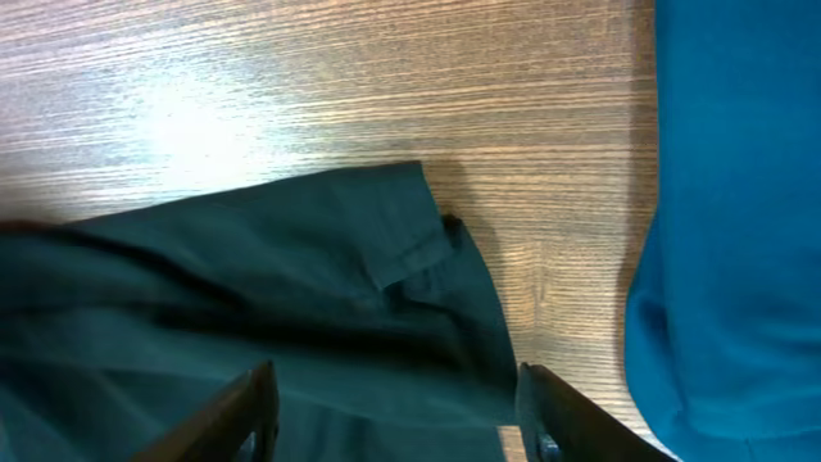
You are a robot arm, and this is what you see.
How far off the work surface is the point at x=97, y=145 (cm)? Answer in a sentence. It's 0.0 centimeters up.
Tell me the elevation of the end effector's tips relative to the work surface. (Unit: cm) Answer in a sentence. The tips are 11.4 centimeters up.
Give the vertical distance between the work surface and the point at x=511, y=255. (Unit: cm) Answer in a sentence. It's 0.0 centimeters up.
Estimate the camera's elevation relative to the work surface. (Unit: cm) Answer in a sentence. It's 19.6 centimeters up.
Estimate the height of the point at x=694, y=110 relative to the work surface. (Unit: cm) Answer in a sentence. It's 1.8 centimeters up.
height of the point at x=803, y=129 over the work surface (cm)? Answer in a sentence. It's 2.2 centimeters up.
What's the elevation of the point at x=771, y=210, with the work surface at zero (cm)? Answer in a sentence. Its height is 2.3 centimeters.
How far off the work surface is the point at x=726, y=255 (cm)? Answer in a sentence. Its height is 2.3 centimeters.
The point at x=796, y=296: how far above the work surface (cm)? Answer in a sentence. It's 2.6 centimeters up.
